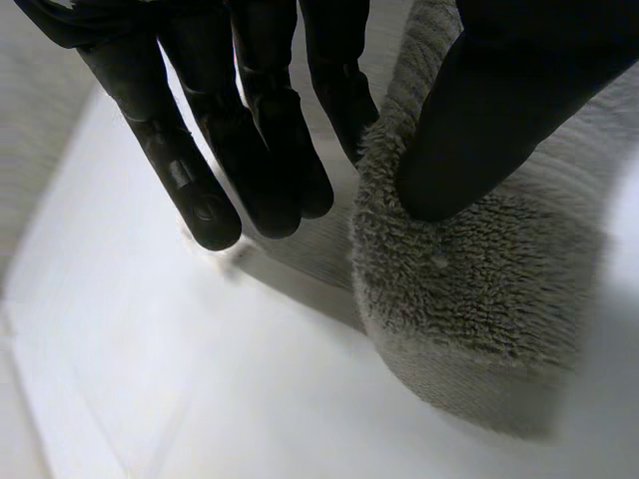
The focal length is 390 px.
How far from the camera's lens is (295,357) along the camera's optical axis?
0.230 m

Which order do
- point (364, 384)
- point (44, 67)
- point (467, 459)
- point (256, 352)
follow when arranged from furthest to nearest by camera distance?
1. point (44, 67)
2. point (256, 352)
3. point (364, 384)
4. point (467, 459)

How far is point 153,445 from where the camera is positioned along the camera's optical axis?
0.287m

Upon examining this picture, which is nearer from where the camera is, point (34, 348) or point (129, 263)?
point (129, 263)

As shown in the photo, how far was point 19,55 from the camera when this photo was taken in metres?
0.561

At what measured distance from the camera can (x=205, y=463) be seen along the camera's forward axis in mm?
250

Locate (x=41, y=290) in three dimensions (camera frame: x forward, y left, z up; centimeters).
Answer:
(51.3, 36.8, -6.3)

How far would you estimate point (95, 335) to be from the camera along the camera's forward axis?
386mm

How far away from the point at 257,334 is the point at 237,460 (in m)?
0.075

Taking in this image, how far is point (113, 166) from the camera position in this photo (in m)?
0.482

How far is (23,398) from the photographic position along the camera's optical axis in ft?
1.432

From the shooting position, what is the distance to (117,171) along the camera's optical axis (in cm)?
47.0

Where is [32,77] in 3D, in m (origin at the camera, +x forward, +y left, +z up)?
(0.578, 0.429, 0.247)

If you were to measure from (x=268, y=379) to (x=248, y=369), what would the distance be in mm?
19

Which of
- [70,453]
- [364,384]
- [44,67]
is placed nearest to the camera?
[364,384]

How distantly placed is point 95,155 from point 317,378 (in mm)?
483

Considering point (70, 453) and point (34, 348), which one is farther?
point (34, 348)

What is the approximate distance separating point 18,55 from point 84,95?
0.092 m

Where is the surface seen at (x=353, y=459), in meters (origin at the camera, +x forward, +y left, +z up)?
(0.191, -0.016, -0.106)

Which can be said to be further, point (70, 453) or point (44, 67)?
point (44, 67)

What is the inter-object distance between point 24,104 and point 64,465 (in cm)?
51.4

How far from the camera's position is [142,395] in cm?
31.2

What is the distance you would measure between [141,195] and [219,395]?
247 mm
